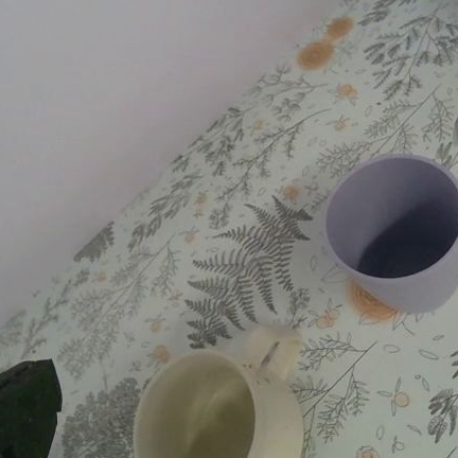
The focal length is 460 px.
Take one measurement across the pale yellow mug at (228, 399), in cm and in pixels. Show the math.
Actual size ≈ 10.1 cm
Opposite edges: (141, 399), (296, 399)
Size in pixels = 296 − 141 = 155 px
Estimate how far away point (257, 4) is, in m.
0.45
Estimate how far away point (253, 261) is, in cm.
40.1
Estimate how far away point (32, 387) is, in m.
0.09
